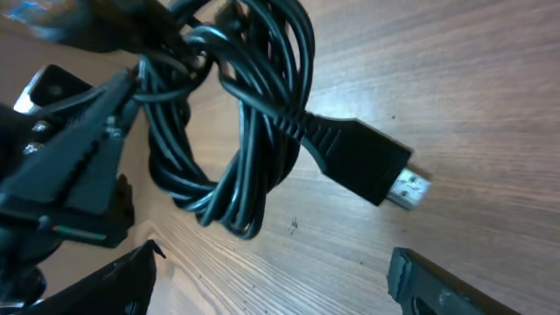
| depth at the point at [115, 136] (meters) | 0.15 |
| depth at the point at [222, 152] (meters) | 0.51 |
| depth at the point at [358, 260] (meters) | 0.29 |
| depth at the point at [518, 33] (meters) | 0.20 |
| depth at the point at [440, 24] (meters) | 0.25 |
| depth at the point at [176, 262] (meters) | 0.63 |
